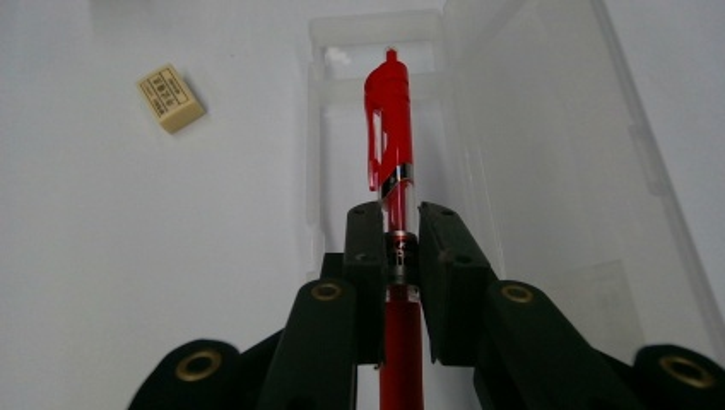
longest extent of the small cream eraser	3 cm
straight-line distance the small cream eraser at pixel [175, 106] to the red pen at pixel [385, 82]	14 cm
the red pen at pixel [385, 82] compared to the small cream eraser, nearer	the red pen
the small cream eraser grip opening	2 cm
